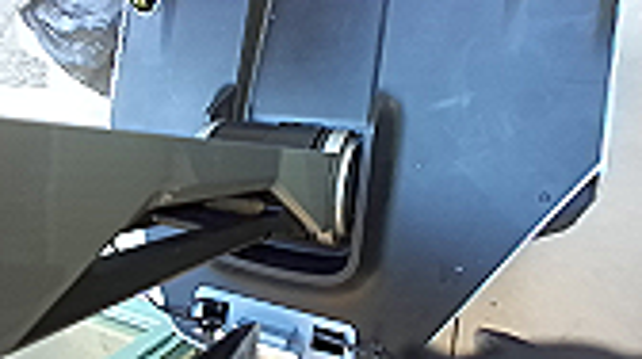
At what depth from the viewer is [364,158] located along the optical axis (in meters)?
0.363

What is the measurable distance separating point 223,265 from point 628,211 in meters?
0.628

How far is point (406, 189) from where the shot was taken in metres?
0.383

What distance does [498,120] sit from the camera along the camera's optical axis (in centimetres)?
36.6

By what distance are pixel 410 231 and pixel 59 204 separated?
0.323 metres

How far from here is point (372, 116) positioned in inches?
15.67

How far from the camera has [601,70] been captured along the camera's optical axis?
13.33 inches

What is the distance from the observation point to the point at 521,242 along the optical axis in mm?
348

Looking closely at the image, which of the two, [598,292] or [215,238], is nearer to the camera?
[215,238]

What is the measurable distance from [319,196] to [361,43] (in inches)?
9.60

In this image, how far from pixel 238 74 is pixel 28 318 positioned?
407 mm

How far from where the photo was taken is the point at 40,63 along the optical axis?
0.971m

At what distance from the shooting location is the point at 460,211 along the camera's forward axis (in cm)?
36.7

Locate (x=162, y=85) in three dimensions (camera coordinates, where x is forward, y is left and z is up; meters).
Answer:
(0.513, 0.234, 0.140)

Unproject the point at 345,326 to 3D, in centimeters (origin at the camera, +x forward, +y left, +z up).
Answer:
(39.4, -2.9, -16.8)

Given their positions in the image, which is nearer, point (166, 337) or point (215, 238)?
point (215, 238)

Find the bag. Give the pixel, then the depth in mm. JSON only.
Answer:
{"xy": [78, 43], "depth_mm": 664}
